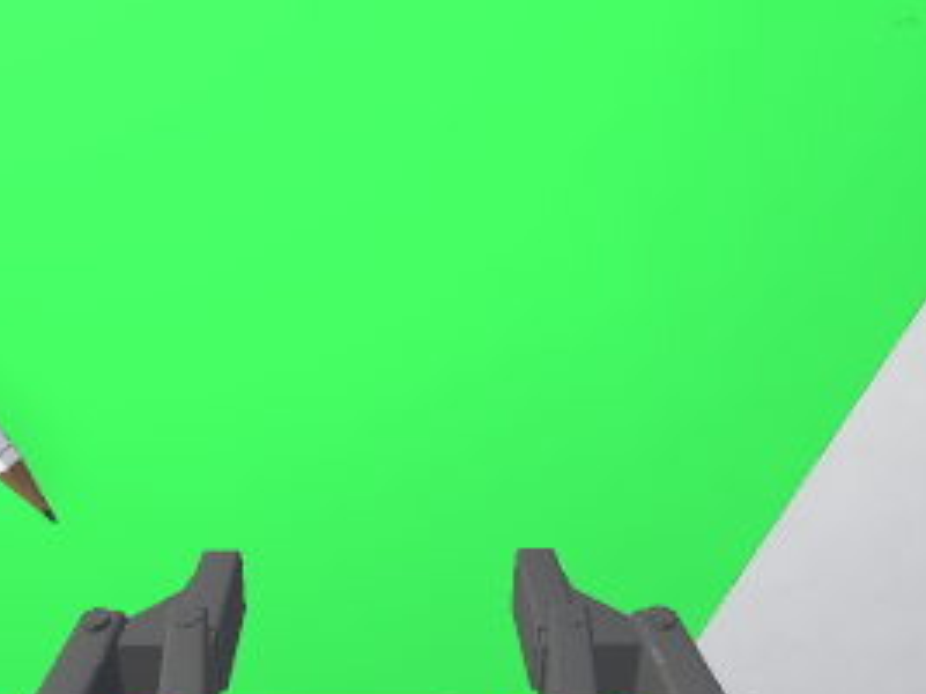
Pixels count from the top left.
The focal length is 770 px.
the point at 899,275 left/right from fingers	right by 13.0cm
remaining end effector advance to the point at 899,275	6.1cm
